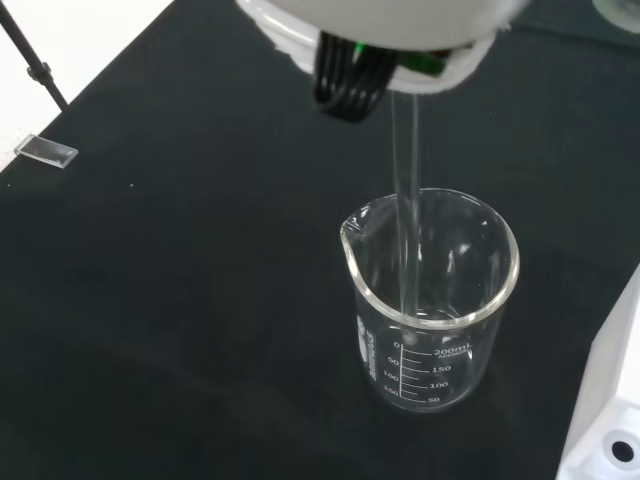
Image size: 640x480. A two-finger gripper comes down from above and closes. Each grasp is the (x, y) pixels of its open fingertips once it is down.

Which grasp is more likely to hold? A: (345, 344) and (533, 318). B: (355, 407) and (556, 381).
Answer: A

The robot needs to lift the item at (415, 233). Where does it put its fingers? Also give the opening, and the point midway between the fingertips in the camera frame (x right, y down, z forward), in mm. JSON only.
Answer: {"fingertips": [[322, 279], [530, 300]], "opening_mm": 90, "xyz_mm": [44, 22, 268]}

